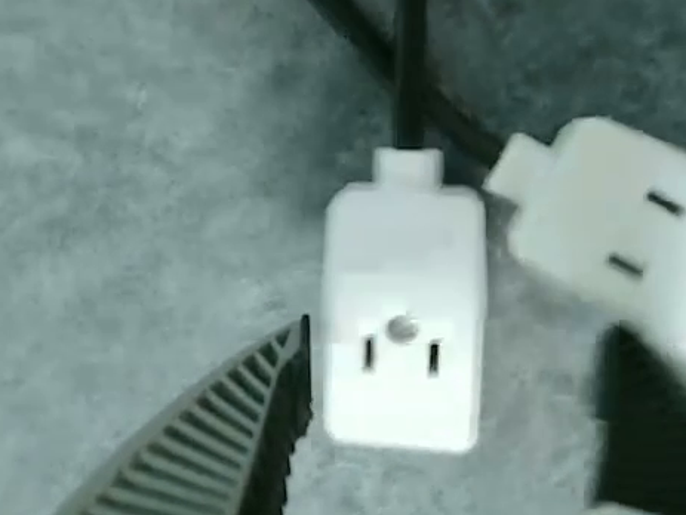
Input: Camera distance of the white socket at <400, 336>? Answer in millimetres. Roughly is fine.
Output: Around 126 mm.
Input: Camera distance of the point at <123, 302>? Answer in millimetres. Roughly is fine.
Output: Around 163 mm.
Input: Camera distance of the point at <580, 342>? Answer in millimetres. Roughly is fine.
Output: Around 143 mm.
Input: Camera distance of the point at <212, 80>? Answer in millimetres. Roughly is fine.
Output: Around 136 mm.
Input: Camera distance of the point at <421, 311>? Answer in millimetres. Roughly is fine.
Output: Around 121 mm.
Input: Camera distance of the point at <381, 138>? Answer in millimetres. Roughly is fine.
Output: Around 134 mm.
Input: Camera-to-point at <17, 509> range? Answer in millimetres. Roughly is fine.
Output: The depth is 199 mm.
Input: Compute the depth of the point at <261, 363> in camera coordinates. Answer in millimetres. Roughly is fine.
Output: It's about 114 mm away.
